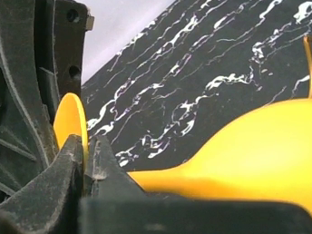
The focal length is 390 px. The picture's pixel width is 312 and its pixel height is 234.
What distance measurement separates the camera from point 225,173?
0.174 meters

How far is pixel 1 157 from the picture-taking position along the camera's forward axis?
0.211 metres

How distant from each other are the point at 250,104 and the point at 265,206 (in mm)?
469

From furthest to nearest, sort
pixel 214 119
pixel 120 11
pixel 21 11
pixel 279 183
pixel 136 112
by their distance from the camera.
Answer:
pixel 120 11, pixel 136 112, pixel 214 119, pixel 21 11, pixel 279 183

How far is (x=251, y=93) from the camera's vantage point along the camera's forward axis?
0.501 metres

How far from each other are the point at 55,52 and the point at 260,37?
0.407 metres

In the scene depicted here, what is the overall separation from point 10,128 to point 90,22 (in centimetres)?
7.8

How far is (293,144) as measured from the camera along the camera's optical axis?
173 mm

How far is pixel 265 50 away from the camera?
533 millimetres

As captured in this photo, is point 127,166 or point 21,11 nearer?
point 21,11

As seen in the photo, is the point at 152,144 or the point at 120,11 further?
the point at 120,11

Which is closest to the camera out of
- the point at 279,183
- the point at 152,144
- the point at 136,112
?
the point at 279,183

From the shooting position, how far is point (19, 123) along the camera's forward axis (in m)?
0.199

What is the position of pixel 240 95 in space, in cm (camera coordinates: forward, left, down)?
(51.0, -10.5, -2.7)

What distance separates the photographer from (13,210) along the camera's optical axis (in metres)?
0.076

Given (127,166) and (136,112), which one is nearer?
(127,166)

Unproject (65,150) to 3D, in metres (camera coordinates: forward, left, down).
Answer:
(0.121, 0.028, 0.010)

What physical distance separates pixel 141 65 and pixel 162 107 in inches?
4.88

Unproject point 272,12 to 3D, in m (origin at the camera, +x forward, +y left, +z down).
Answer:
(0.570, -0.163, -0.148)

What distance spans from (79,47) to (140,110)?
0.386 meters

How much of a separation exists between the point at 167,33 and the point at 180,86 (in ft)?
0.469

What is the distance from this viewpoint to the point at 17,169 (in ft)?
0.661

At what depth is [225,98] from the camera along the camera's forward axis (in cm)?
52.1
